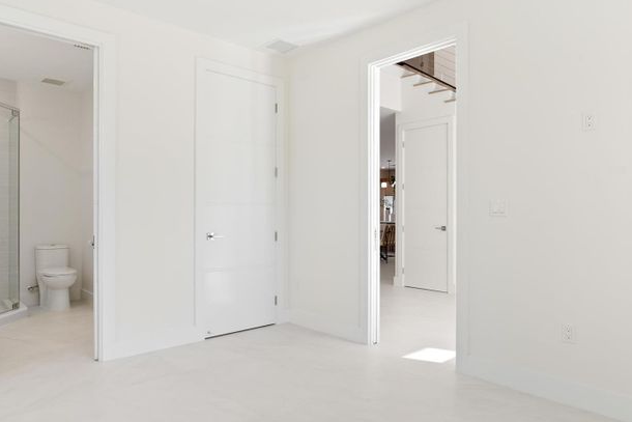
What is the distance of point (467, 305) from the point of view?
11.1ft

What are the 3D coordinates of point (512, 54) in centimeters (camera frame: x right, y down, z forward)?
(127, -102, 317)

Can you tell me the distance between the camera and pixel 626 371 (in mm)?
2691

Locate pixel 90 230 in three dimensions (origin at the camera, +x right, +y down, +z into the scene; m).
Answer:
(-2.86, 0.25, 6.02)

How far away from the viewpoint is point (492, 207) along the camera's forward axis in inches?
128

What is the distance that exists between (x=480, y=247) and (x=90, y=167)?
4831 millimetres

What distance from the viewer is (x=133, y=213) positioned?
12.4 feet

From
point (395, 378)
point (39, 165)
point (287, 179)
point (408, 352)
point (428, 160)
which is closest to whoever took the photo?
point (395, 378)

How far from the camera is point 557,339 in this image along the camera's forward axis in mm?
2962

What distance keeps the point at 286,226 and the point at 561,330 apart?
8.79ft

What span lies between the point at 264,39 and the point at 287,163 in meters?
1.21

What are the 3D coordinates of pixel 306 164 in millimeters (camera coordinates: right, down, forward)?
(-101, -457, 4715)

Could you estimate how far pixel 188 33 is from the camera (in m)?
4.11

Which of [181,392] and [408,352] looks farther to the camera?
[408,352]

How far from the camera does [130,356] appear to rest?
3.70 meters

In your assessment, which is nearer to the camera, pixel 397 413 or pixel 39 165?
pixel 397 413

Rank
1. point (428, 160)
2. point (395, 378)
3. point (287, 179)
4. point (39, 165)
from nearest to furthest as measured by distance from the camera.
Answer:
point (395, 378), point (287, 179), point (39, 165), point (428, 160)

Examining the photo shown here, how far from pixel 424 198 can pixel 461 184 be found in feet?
11.4

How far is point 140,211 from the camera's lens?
382 cm

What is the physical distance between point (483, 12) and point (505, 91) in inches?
22.9

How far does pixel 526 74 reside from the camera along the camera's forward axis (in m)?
3.10

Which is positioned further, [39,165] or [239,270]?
[39,165]

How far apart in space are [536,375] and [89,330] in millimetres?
3785
